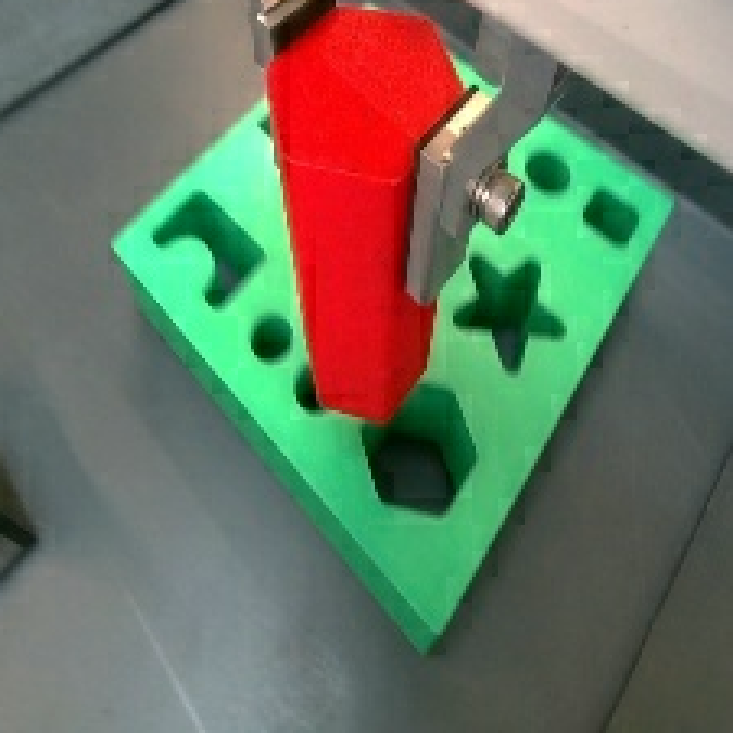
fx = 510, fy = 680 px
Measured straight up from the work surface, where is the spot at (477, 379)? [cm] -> Roughly 5.0 cm.
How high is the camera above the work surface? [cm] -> Roughly 27.0 cm.
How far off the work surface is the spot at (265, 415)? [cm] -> Roughly 5.0 cm.
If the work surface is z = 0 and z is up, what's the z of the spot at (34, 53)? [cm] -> Roughly 1.7 cm.
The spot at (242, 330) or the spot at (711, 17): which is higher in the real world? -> The spot at (711, 17).
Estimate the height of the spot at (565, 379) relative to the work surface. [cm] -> Roughly 4.9 cm.
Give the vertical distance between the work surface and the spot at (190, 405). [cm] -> Roughly 0.0 cm.
